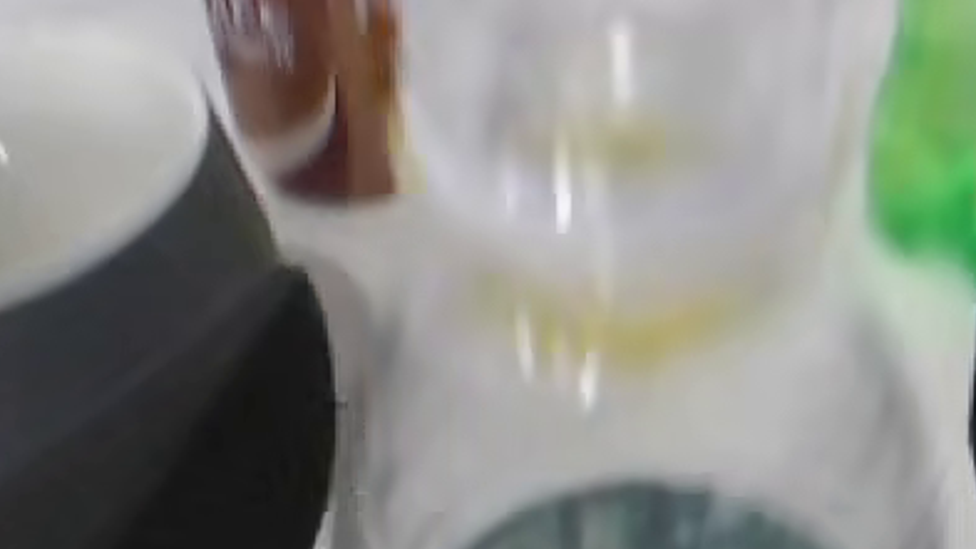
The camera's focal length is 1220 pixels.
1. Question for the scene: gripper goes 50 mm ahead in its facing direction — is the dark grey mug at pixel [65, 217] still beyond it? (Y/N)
Y.
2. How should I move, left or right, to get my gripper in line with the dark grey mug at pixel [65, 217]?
left
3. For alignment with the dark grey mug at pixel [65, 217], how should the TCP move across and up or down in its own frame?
112 mm to the left, then 43 mm down.
